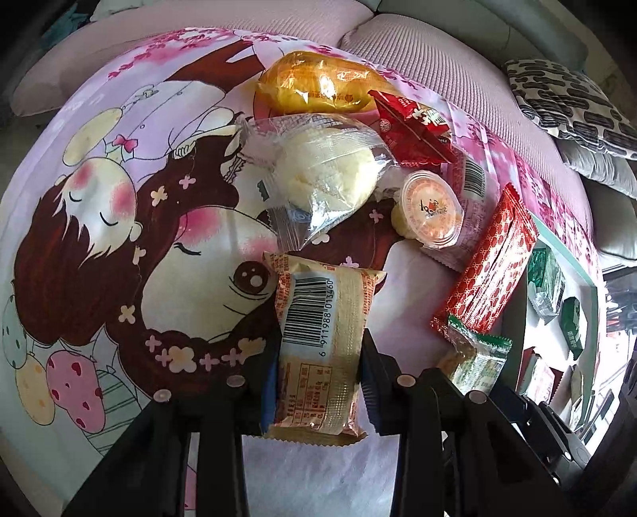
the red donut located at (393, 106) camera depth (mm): not in view
which farther the barcode located at (322, 342) vs the spot at (493, 387): spot at (493, 387)
